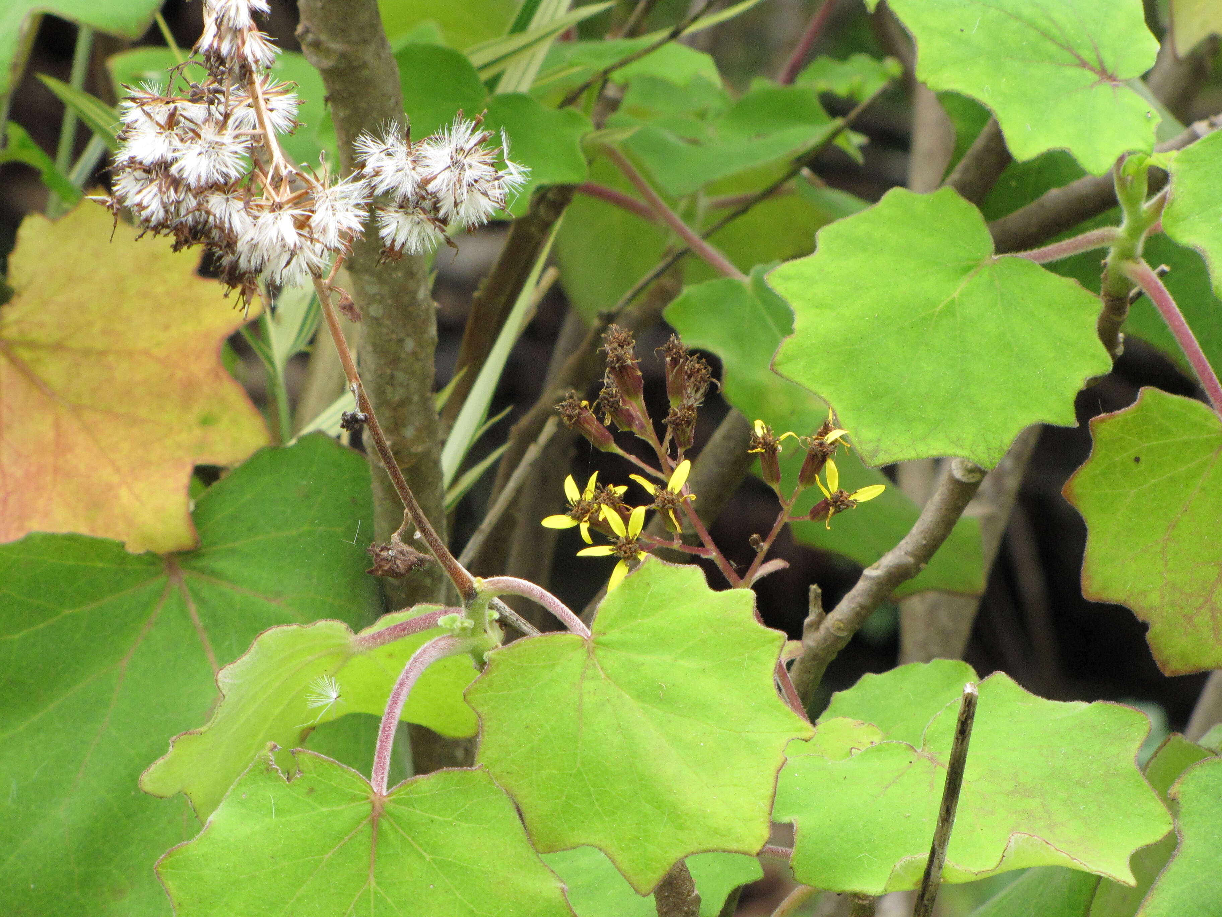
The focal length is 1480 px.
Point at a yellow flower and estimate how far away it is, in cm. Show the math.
Pixel: (621, 543)
Endpoints: (607, 591), (637, 506)
Size in the image = √((637 - 607)² + (591 - 506)²) = 90 px
Real size ≈ 2.3 cm
Depth = focal length × real size / size in the image = 1480 × 2.3 / 90 = 37.8 cm
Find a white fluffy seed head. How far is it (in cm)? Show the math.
Pixel: (210, 157)
Endpoints: (170, 171), (250, 142)
Size in the image = √((250 - 170)² + (171 - 142)²) = 85 px
Real size ≈ 1.9 cm
Depth = focal length × real size / size in the image = 1480 × 1.9 / 85 = 33.1 cm
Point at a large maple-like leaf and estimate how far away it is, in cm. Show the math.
Pixel: (1000, 800)
Endpoints: (780, 792), (1143, 781)
Size in the image = √((1143 - 780)² + (792 - 781)²) = 363 px
Real size ≈ 9.2 cm
Depth = focal length × real size / size in the image = 1480 × 9.2 / 363 = 37.5 cm
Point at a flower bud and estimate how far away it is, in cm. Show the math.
Pixel: (623, 364)
Endpoints: (611, 325), (640, 410)
Size in the image = √((640 - 611)² + (410 - 325)²) = 90 px
Real size ≈ 2.4 cm
Depth = focal length × real size / size in the image = 1480 × 2.4 / 90 = 39.5 cm
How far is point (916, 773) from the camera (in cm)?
37.9
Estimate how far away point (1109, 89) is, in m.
0.395
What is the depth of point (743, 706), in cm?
34.6
